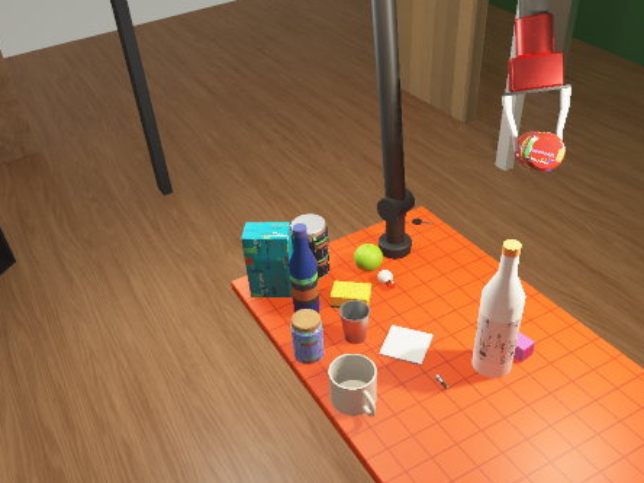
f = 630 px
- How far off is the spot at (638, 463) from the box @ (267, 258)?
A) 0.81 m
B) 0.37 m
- A
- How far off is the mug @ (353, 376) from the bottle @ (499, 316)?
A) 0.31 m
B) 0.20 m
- A
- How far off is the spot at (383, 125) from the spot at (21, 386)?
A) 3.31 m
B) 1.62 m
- B
